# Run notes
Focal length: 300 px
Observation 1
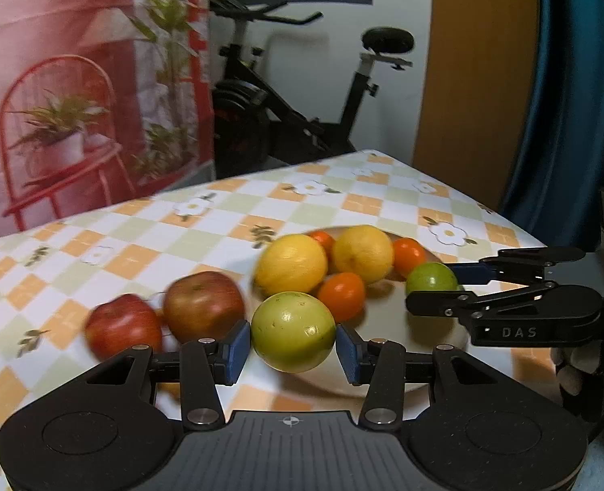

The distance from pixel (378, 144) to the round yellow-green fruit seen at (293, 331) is 56.6 inches.
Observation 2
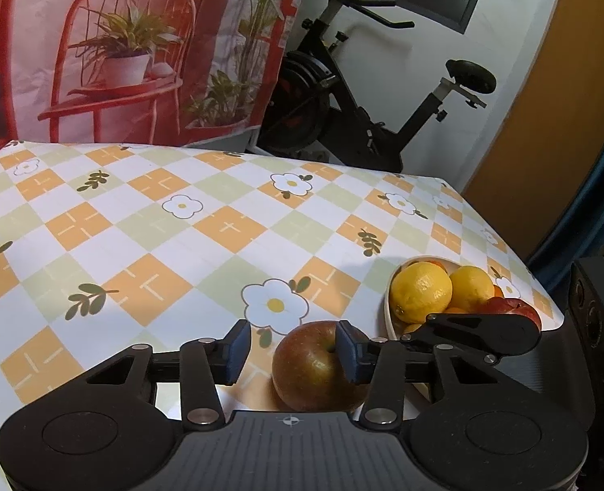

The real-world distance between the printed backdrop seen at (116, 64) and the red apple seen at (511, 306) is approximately 34.6 inches.
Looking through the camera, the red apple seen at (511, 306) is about 8.2 inches away.
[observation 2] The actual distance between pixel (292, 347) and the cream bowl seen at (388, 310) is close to 4.3 inches.
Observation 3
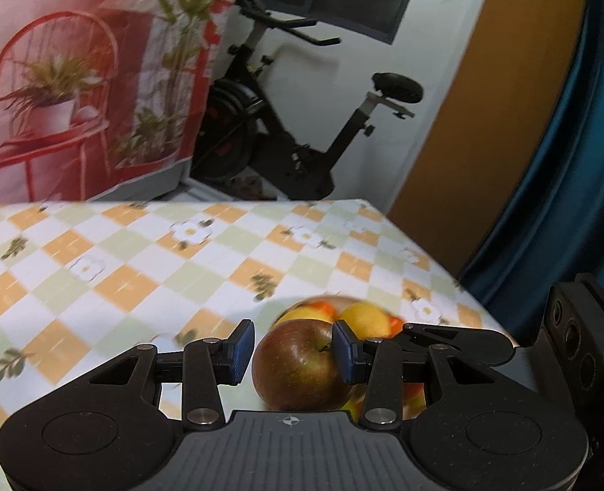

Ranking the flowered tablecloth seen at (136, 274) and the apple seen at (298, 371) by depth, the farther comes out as the flowered tablecloth.
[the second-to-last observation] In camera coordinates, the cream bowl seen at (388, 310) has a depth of 9.5 inches.
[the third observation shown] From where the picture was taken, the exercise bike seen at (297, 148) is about 42.0 inches away.
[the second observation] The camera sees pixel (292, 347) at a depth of 6.4 inches.
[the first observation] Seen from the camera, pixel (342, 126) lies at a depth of 45.8 inches.
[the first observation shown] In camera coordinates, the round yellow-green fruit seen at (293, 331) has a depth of 5.5 inches.
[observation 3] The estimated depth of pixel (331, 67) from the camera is 50.2 inches.
